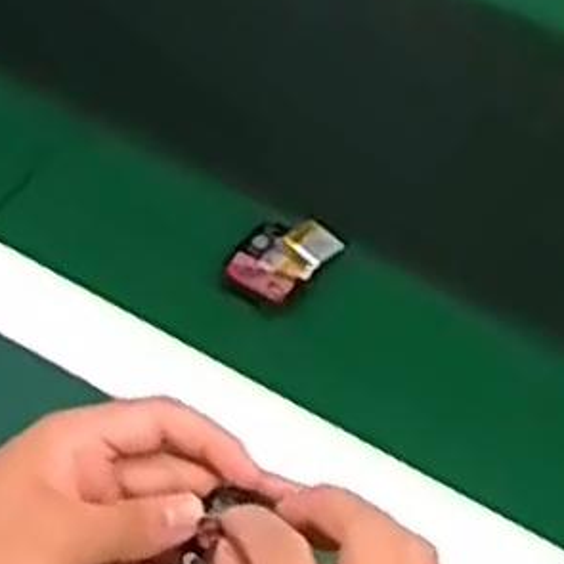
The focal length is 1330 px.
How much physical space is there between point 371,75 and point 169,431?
401 mm

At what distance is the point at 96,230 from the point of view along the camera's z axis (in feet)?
2.038

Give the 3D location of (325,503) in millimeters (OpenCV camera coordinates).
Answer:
(15, 74, 443)

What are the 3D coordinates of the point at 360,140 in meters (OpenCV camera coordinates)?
(0.048, -0.087, 0.838)

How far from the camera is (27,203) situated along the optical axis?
2.059ft

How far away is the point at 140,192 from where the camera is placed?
625 mm

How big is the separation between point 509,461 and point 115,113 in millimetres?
337

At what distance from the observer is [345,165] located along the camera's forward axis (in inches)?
33.18

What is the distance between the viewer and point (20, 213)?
0.626 meters

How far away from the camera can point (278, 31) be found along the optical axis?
813 mm

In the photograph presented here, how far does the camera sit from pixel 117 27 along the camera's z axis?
81.0 centimetres

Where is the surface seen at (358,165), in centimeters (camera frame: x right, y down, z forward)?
(4.7, -7.2, 84.4)

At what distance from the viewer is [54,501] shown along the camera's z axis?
0.452 meters

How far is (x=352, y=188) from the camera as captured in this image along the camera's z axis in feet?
2.787
